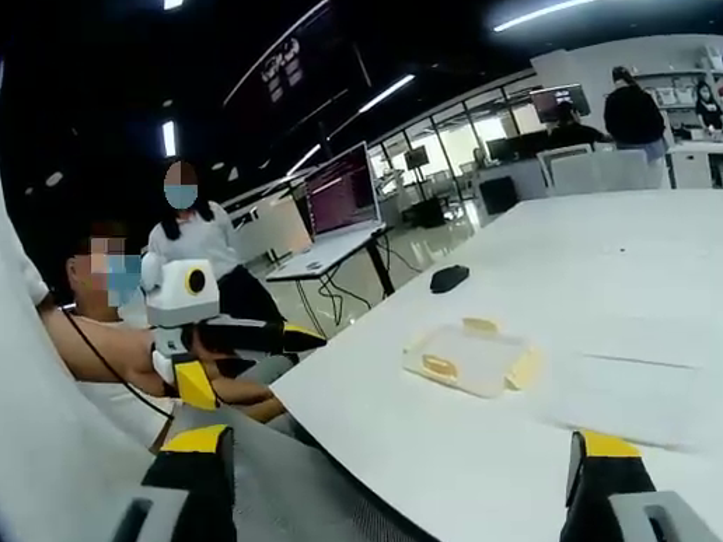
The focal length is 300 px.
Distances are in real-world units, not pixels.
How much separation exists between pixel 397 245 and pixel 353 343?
165.33 inches

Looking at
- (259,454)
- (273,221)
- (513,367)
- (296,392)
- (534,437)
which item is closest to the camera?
(534,437)

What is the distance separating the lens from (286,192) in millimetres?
5361

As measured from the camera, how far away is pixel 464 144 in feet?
15.228

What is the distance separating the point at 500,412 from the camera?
0.264m

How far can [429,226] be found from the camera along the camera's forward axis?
5.071 meters

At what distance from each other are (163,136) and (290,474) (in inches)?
139.45

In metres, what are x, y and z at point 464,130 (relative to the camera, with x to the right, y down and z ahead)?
(1.737, -2.505, 4.554)

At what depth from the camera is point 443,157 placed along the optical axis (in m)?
4.928

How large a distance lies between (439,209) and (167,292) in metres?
4.959

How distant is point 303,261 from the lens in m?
0.846

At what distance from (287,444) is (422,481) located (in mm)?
182

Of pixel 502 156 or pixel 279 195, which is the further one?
pixel 279 195

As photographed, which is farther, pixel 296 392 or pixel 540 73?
pixel 540 73

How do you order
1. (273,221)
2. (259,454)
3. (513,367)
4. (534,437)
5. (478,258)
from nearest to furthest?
(534,437) → (259,454) → (513,367) → (478,258) → (273,221)

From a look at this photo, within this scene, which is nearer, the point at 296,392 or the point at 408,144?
the point at 296,392

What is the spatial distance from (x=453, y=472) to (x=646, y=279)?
1.379ft

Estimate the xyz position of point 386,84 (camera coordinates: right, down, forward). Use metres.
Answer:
(0.311, -3.080, 4.154)

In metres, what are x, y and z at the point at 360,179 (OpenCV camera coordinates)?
(-0.006, -0.262, 0.822)

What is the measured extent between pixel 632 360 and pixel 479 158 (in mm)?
5069

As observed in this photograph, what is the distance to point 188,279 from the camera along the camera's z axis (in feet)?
0.835

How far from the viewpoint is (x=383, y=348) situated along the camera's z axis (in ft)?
1.663

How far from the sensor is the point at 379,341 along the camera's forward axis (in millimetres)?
535
